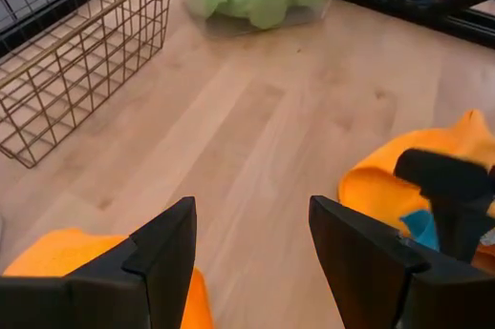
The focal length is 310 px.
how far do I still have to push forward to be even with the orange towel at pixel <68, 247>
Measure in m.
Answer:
0.092
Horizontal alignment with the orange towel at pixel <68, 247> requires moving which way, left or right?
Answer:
left
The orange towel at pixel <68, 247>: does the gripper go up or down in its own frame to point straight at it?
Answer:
down
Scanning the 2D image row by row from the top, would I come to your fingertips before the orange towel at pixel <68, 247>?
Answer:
yes
